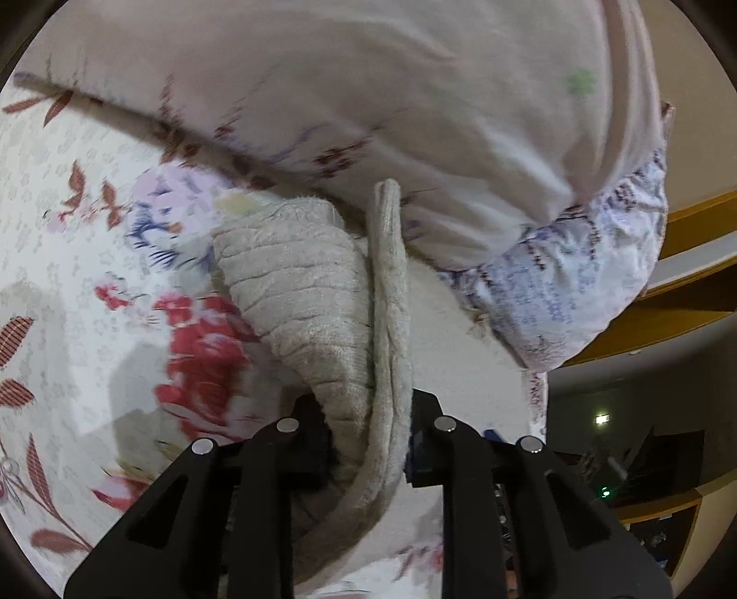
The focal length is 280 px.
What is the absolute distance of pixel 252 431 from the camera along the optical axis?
0.389ft

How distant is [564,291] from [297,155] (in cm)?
34.0

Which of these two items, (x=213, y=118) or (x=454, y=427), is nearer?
(x=454, y=427)

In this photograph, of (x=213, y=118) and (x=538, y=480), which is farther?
(x=213, y=118)

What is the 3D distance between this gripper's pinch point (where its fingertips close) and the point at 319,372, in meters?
0.045

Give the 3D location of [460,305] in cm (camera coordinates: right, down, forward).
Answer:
(10.6, 0.5, 31.5)

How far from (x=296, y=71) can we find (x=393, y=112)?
1.86 inches

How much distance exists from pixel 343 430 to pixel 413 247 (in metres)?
0.183

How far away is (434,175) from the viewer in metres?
0.150

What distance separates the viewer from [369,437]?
3.03 inches

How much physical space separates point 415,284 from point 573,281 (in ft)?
0.730

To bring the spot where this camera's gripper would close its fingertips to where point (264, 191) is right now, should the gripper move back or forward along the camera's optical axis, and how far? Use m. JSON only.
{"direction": "forward", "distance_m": 0.024}

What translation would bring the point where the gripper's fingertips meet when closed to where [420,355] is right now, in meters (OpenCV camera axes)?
(0.043, 0.010, 0.096)

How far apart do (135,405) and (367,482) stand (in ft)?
0.318

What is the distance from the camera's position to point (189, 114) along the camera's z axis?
0.099 metres

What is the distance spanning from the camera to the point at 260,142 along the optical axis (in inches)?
4.92

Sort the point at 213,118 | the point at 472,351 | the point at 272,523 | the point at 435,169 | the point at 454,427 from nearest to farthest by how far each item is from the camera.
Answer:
the point at 272,523 < the point at 454,427 < the point at 213,118 < the point at 435,169 < the point at 472,351

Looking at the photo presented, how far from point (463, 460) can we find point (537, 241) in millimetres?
289

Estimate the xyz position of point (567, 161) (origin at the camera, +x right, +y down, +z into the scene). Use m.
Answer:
(0.145, -0.101, 0.150)

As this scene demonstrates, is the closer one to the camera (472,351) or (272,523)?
(272,523)

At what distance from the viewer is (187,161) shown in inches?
4.66

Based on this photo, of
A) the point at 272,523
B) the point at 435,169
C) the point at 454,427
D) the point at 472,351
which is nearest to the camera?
the point at 272,523

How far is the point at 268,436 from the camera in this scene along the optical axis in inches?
2.84

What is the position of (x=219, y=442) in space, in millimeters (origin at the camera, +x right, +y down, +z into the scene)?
(-67, 64, 105)

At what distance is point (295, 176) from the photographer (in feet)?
0.528

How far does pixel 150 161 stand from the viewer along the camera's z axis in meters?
0.101

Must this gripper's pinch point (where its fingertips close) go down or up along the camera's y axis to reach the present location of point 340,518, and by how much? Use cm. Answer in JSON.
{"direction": "down", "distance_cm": 2.9}
